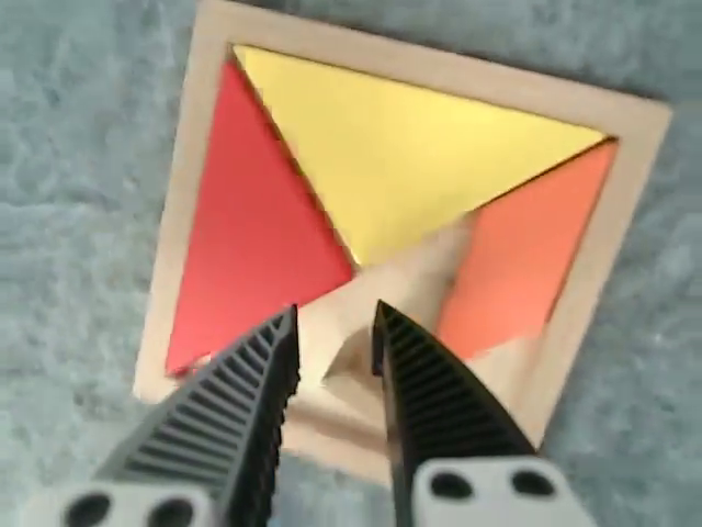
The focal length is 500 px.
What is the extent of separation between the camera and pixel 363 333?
0.141 metres

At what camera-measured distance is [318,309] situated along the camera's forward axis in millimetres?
142

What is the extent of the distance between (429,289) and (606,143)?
0.055 meters

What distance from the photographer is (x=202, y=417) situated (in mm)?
88

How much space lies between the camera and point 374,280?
136mm

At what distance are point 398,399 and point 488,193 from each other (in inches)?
2.36

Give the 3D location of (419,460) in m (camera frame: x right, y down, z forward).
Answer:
(0.013, 0.032, 0.080)

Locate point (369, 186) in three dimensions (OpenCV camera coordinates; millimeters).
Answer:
(8, -18, 129)

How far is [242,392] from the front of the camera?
0.094 m

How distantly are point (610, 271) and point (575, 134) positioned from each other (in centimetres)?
3.8

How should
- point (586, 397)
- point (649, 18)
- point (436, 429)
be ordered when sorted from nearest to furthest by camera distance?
point (436, 429) < point (649, 18) < point (586, 397)

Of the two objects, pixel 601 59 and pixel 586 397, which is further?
pixel 586 397

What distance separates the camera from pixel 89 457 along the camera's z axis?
0.171 meters

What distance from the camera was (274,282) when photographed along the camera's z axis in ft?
0.457

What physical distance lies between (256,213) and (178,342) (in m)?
0.046

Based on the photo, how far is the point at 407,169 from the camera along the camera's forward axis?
0.127 meters

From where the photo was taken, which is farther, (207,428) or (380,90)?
(380,90)
